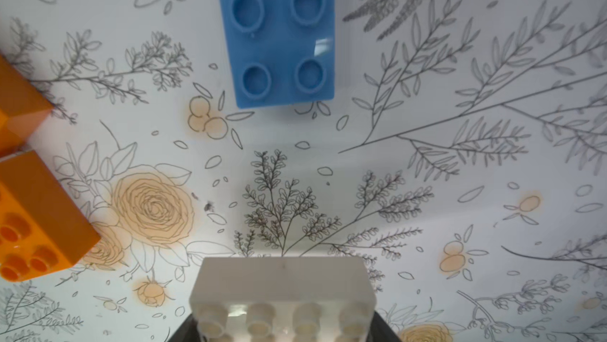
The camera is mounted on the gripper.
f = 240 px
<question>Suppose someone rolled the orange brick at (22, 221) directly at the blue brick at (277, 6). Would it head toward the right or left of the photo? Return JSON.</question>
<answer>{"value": "right"}</answer>
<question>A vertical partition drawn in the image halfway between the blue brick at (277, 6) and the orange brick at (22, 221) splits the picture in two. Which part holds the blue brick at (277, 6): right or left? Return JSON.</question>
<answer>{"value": "right"}</answer>
